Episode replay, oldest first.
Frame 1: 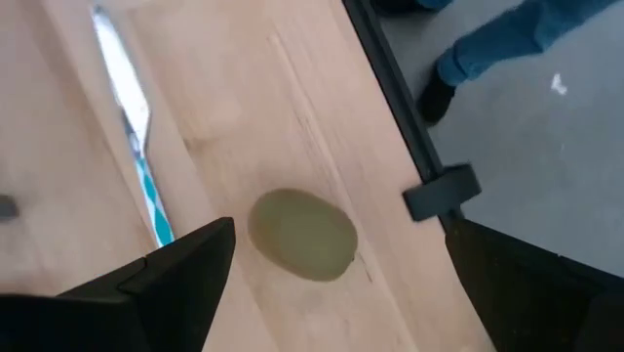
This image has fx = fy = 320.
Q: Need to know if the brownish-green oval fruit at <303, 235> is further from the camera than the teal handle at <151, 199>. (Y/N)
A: N
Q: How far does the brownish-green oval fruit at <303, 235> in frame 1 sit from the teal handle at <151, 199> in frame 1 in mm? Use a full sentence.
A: The actual distance between the teal handle at <151, 199> in frame 1 and the brownish-green oval fruit at <303, 235> in frame 1 is close to 108 millimetres.
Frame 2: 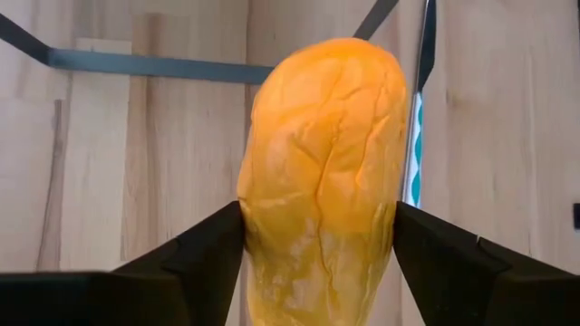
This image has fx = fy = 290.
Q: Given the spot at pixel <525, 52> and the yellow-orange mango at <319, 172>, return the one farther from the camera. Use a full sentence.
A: Of the pair the spot at pixel <525, 52> and the yellow-orange mango at <319, 172>, the one farther out is the spot at pixel <525, 52>.
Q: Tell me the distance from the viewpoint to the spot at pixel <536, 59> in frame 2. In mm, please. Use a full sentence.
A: From the lens, the spot at pixel <536, 59> in frame 2 is about 288 millimetres away.
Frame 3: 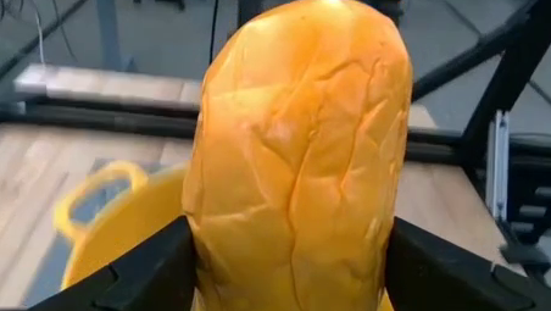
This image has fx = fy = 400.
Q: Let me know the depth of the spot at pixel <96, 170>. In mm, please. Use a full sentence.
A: The spot at pixel <96, 170> lies at roughly 520 millimetres from the camera.
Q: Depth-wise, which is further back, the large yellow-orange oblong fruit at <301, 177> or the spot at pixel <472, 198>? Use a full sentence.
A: Of the large yellow-orange oblong fruit at <301, 177> and the spot at pixel <472, 198>, the one sitting further away is the spot at pixel <472, 198>.
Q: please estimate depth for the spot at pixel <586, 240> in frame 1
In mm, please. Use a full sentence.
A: Along the camera's viewing axis, the spot at pixel <586, 240> in frame 1 is 1178 millimetres out.
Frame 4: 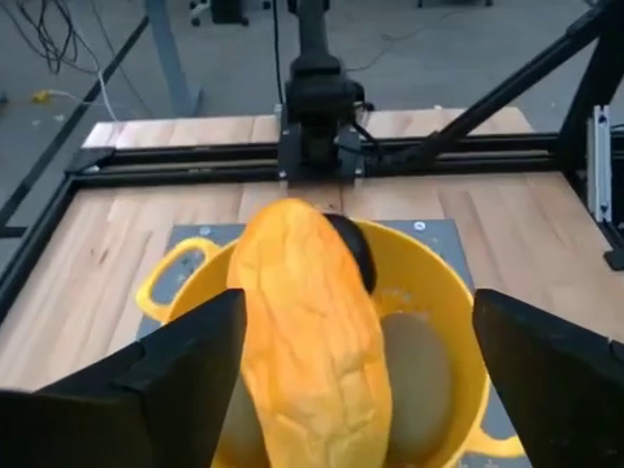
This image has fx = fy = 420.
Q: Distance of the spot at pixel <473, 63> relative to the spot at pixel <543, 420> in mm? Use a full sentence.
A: The distance from the spot at pixel <543, 420> to the spot at pixel <473, 63> is 3033 millimetres.
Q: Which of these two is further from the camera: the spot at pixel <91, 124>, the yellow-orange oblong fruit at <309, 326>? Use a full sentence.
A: As for the spot at pixel <91, 124> and the yellow-orange oblong fruit at <309, 326>, the farther away is the spot at pixel <91, 124>.
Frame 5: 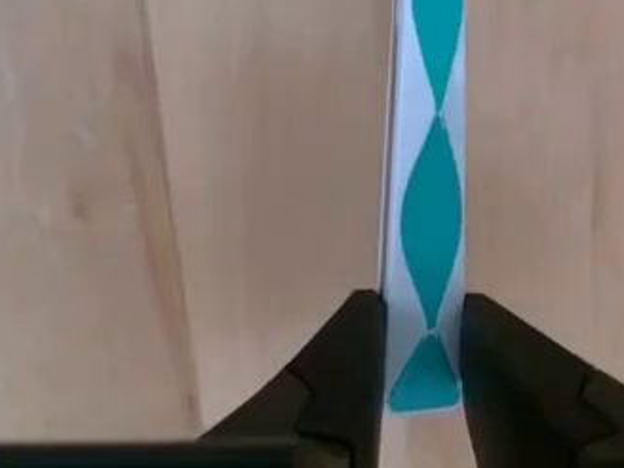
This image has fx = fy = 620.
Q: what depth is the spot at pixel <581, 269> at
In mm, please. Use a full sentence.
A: The range from the camera to the spot at pixel <581, 269> is 139 millimetres.
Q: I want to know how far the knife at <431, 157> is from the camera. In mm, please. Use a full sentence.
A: The depth of the knife at <431, 157> is 99 millimetres.
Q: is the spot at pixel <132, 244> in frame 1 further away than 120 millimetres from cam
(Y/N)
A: Y
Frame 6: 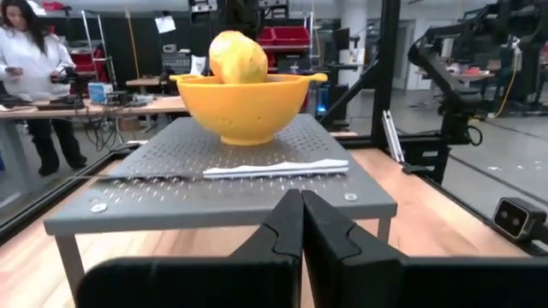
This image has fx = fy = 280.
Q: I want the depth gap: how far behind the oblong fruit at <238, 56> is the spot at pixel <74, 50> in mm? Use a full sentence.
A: Along the optical axis, the spot at pixel <74, 50> is offset behind the oblong fruit at <238, 56> by 3897 millimetres.
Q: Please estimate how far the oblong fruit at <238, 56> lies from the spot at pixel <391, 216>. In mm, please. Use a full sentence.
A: As the crow flies, the oblong fruit at <238, 56> to the spot at pixel <391, 216> is 190 millimetres.
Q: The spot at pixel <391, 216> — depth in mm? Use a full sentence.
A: Looking through the camera, the spot at pixel <391, 216> is about 189 millimetres away.
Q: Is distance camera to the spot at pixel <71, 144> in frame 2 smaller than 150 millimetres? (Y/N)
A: N
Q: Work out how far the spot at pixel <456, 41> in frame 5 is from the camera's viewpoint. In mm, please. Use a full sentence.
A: Looking through the camera, the spot at pixel <456, 41> in frame 5 is about 98 millimetres away.
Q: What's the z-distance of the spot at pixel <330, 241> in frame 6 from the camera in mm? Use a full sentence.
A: Along the camera's viewing axis, the spot at pixel <330, 241> in frame 6 is 67 millimetres out.
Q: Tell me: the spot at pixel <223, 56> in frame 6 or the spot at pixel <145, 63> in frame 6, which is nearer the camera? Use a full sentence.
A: Out of the spot at pixel <223, 56> in frame 6 and the spot at pixel <145, 63> in frame 6, closest to the camera is the spot at pixel <223, 56> in frame 6.
